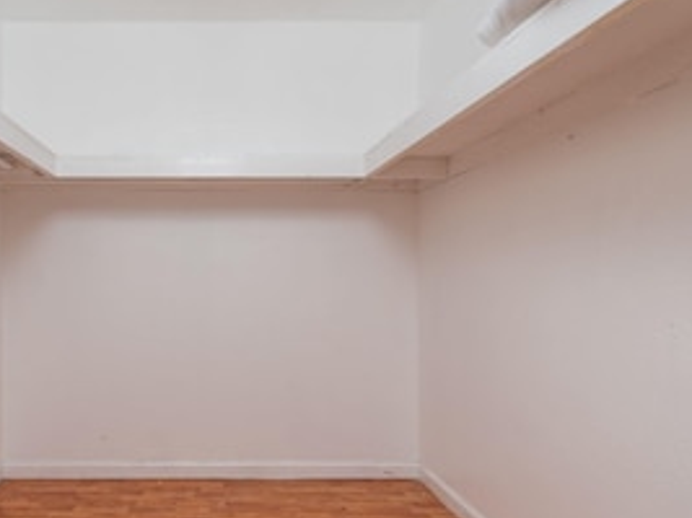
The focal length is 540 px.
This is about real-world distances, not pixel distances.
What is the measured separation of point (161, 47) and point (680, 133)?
2374mm

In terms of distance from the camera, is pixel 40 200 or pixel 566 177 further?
pixel 40 200

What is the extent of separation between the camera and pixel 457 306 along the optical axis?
112 inches

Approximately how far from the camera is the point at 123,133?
2.86 meters

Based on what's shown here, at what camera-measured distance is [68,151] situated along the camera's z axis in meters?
2.78

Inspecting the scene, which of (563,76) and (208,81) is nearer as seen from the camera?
(563,76)

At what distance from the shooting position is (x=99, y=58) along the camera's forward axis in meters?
2.83

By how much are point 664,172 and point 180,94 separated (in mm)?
2229

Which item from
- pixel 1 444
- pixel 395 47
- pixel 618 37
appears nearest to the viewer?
pixel 618 37

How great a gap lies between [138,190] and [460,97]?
5.82ft

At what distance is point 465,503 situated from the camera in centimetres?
268

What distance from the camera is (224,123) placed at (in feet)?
9.87

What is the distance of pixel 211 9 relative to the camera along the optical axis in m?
2.83

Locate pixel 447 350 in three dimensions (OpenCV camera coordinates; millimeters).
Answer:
(418, 472, 2937)

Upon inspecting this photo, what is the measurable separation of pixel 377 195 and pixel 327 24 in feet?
3.20

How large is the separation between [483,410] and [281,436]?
1095 millimetres

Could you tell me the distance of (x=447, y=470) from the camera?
2903 millimetres

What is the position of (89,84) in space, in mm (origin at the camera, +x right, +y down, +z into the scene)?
(-1460, -978, 2811)

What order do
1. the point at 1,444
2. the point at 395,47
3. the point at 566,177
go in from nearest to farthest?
1. the point at 566,177
2. the point at 1,444
3. the point at 395,47

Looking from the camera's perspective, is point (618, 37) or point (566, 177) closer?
point (618, 37)

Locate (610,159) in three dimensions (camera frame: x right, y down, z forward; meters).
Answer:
(0.71, -0.28, 1.92)

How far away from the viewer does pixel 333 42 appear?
3.18m

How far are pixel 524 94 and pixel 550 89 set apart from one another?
0.08 metres
